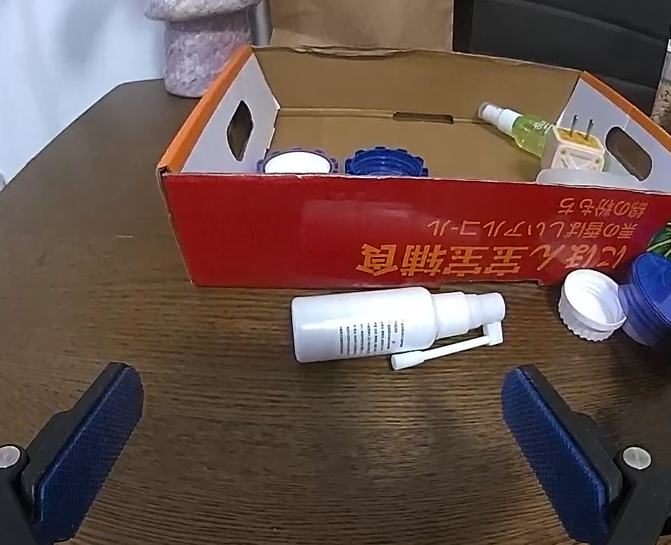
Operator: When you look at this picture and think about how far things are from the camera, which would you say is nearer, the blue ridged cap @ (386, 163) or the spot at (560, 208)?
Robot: spot at (560, 208)
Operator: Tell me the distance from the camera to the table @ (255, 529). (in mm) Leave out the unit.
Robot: 131
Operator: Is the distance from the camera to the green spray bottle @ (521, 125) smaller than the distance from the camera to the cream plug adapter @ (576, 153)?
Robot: No.
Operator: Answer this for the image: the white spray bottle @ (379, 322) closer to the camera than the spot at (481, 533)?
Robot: No.
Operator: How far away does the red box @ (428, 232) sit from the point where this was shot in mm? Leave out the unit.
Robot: 188
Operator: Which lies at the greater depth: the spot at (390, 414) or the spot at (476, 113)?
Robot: spot at (476, 113)
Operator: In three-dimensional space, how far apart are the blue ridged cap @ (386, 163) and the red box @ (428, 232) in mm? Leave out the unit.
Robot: 104
